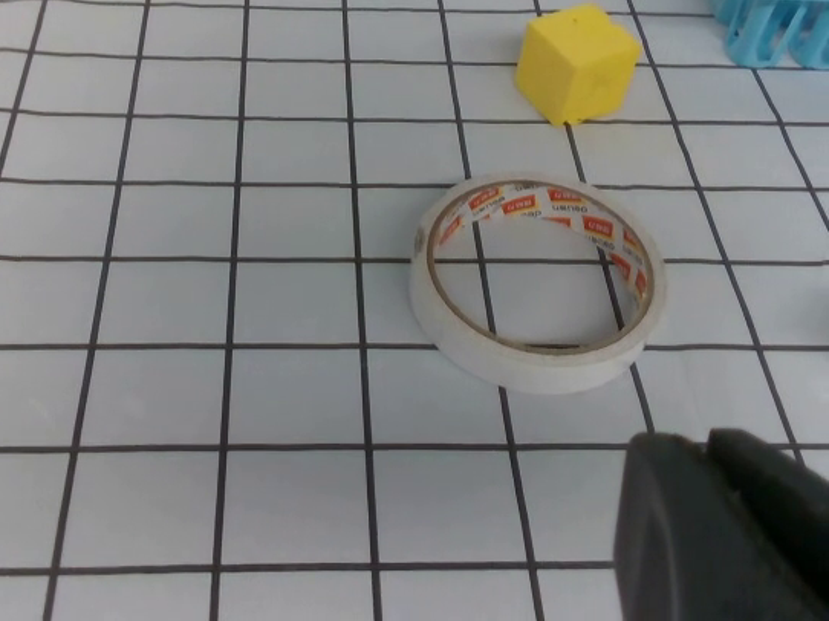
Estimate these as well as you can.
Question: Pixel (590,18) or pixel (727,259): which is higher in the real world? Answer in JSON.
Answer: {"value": "pixel (590,18)"}

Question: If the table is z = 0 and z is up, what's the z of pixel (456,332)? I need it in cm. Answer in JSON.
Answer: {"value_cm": 1.6}

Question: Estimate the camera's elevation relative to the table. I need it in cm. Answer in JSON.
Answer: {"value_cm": 29.5}

